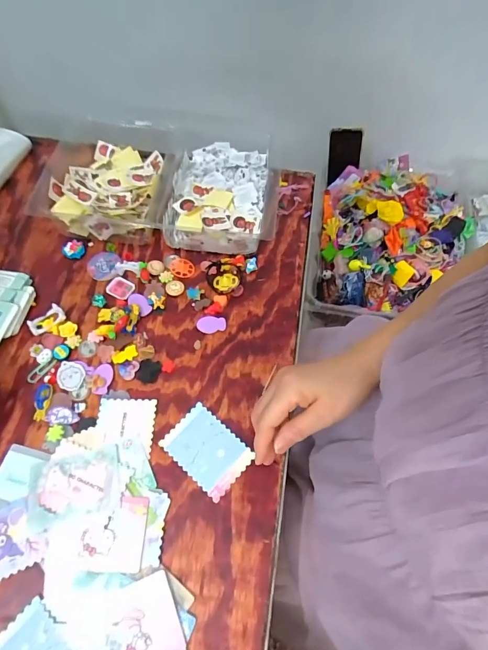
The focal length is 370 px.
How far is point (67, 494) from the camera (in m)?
0.37
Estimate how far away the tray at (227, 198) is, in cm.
53.8
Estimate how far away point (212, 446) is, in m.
0.40
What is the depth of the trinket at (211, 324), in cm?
46.5
